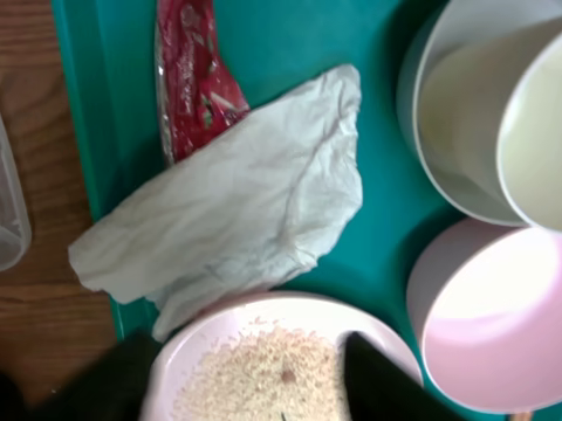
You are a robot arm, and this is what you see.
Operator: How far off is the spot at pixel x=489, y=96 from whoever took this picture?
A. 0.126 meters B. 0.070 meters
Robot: A
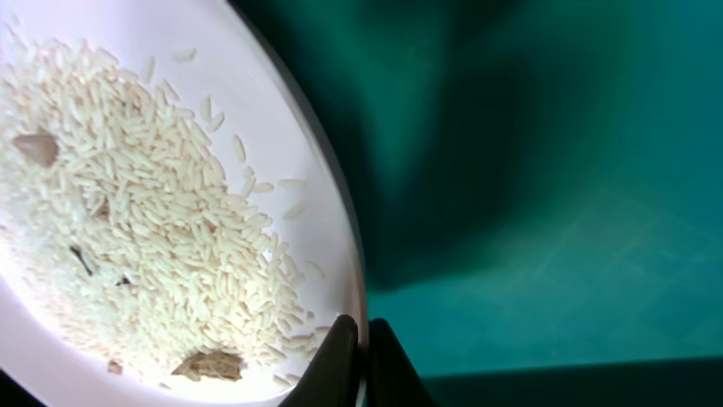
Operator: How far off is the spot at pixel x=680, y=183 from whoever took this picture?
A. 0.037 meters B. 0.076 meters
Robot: B
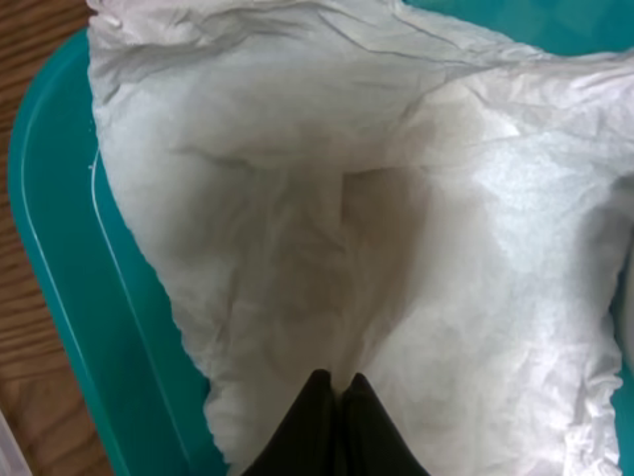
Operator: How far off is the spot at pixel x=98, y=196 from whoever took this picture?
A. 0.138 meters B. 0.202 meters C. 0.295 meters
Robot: A
